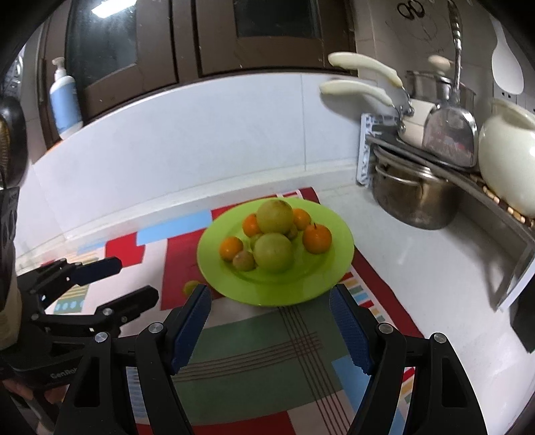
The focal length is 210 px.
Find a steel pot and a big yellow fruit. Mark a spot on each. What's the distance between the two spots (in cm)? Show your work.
Steel pot: pixel (422, 200), depth ≈ 27.0 cm
Big yellow fruit: pixel (274, 215), depth ≈ 25.8 cm
Gap in the image plane ≈ 24.8 cm
Depth gap = 27.0 - 25.8 = 1.2 cm
Straight-line distance = √(gap in the image plane² + depth gap²) = √(24.8² + 1.2²) = 24.8 cm
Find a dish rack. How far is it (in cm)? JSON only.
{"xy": [378, 128], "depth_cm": 34.4}
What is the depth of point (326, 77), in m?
0.298
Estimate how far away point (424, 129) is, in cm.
22.7
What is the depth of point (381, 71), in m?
0.223
